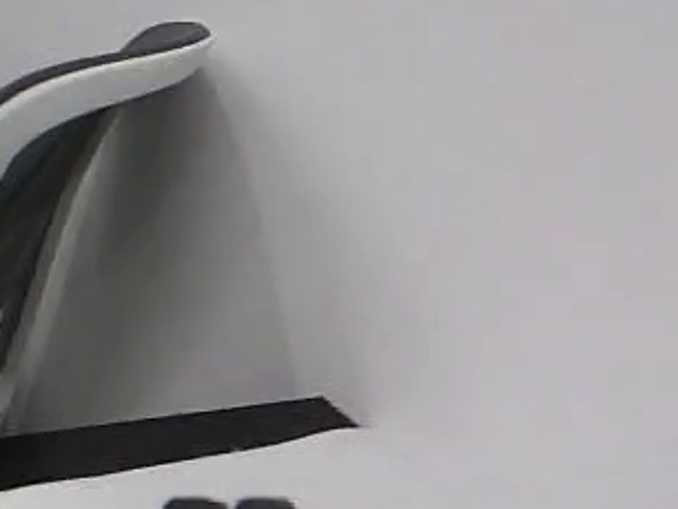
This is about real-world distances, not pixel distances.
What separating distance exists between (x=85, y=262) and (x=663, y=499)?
583 mm

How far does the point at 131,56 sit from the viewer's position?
0.699 meters

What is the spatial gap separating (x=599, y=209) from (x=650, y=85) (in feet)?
0.289

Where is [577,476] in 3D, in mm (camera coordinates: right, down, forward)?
(165, 156, 786)

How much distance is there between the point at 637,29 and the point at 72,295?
0.591 m

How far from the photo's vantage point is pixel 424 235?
855 mm

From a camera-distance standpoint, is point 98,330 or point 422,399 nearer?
point 422,399

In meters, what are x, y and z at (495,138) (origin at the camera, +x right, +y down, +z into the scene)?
(0.113, -0.085, 0.825)

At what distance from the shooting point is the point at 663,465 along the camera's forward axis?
2.473ft

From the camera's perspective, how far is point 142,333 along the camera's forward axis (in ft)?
3.353

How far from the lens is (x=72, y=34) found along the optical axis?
3.565 ft

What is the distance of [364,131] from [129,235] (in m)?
0.277

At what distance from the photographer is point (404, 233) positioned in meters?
0.864

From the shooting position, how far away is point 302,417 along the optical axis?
85.1cm

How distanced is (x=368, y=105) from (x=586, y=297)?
232mm

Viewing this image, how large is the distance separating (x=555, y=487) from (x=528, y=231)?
0.184m

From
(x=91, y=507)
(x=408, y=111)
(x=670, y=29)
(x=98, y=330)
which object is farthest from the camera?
(x=98, y=330)

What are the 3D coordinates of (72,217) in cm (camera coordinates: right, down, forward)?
(-25.9, -3.6, 104.3)

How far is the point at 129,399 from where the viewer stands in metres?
1.029

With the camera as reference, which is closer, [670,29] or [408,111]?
[670,29]

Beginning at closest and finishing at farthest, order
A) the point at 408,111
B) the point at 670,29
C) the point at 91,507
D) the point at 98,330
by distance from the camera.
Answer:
the point at 91,507 < the point at 670,29 < the point at 408,111 < the point at 98,330

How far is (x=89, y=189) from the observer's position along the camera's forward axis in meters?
1.066

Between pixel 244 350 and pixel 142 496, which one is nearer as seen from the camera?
pixel 142 496
